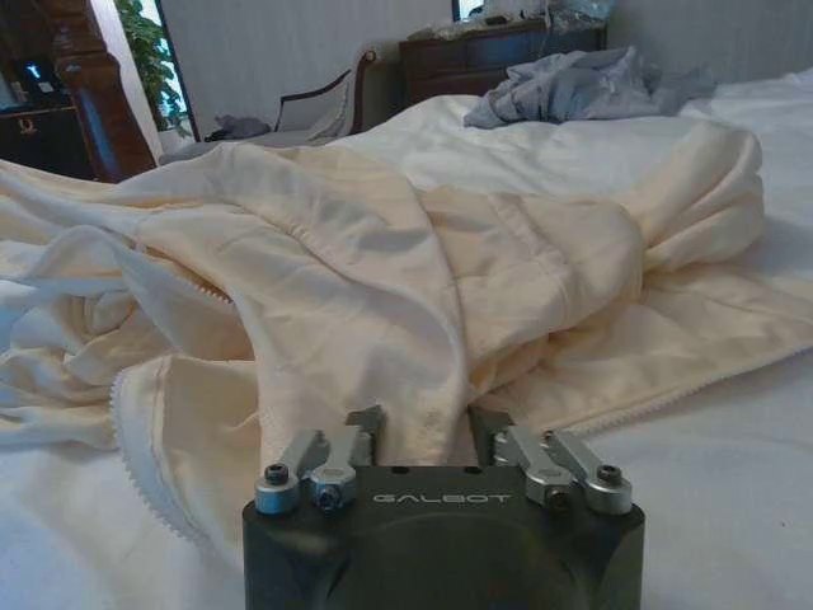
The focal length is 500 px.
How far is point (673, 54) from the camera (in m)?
2.945
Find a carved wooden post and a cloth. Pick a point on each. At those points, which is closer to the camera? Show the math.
Carved wooden post: pixel (89, 73), depth ≈ 75.9 cm
Cloth: pixel (577, 85), depth ≈ 99.0 cm
Depths: 75.9 < 99.0
Answer: carved wooden post
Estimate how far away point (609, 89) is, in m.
0.993
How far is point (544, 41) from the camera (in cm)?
271.2
